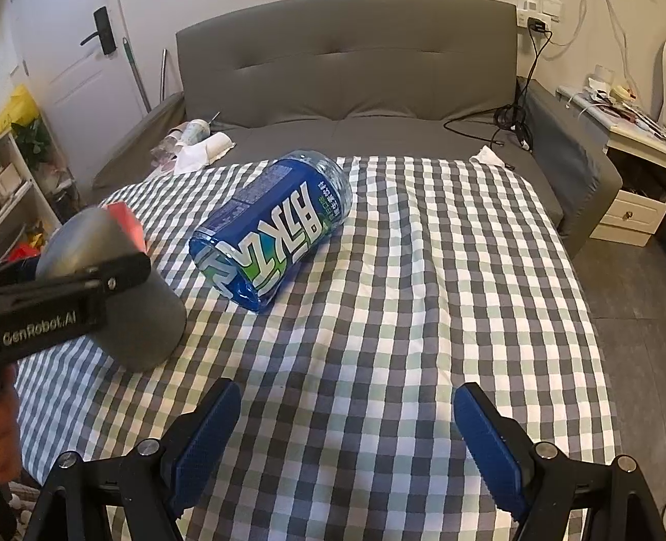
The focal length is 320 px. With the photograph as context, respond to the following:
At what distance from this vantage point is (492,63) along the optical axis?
2.425ft

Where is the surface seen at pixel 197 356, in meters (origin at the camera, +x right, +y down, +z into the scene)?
(-0.091, 0.056, 0.193)

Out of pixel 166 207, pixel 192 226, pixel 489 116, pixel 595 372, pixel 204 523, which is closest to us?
pixel 204 523

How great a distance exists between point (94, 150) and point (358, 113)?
1.475 m

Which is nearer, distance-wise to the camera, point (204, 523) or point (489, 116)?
point (204, 523)

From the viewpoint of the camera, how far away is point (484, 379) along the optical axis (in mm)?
159

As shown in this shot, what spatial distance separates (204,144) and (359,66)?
529mm

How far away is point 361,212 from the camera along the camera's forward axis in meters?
0.268

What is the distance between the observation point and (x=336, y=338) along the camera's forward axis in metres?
0.190

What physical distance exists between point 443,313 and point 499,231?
10.8 cm

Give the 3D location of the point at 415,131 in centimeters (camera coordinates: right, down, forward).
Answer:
(23.1, -40.4, 83.0)

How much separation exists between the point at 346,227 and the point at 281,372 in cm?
13.1

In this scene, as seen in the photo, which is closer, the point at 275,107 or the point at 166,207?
the point at 166,207

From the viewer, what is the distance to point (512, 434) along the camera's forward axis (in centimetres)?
7.0

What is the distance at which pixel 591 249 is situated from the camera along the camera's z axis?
2.808 ft

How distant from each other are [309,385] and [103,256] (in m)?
0.136

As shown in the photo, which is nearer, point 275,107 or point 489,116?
point 489,116

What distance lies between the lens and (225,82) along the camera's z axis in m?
0.929

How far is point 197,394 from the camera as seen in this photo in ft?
0.569

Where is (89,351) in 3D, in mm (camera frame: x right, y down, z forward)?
(-209, 63, 205)

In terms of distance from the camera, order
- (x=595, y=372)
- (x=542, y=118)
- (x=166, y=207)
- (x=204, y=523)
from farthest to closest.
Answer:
(x=542, y=118) > (x=166, y=207) > (x=595, y=372) > (x=204, y=523)

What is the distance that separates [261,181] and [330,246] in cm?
7.5

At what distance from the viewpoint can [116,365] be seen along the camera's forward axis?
0.634 ft
